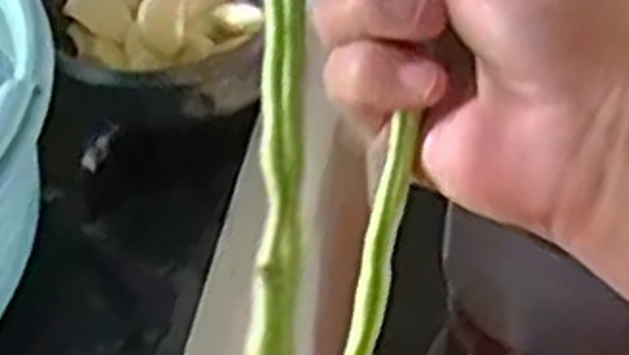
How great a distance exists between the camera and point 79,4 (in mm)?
578

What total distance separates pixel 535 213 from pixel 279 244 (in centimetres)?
6.2

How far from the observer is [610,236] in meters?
0.283

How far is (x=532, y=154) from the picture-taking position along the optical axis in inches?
11.28

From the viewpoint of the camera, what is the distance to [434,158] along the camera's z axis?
31.4cm

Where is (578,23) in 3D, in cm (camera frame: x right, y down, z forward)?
(6.0, -3.5, 27.4)

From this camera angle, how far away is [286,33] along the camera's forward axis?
29.1 cm

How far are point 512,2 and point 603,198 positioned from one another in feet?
0.164

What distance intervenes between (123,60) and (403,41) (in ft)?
0.945

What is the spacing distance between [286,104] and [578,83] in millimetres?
68

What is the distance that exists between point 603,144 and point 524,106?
2.1cm

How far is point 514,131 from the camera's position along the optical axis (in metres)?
0.289

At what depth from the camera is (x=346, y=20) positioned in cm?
31.3

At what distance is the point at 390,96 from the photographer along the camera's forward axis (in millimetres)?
313

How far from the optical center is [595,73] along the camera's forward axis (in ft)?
0.897

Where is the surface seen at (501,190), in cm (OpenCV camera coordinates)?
(4.6, 0.3, 29.6)

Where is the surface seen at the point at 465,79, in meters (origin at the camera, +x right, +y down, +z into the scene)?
(0.039, -0.025, 0.315)

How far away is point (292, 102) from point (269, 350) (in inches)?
2.29
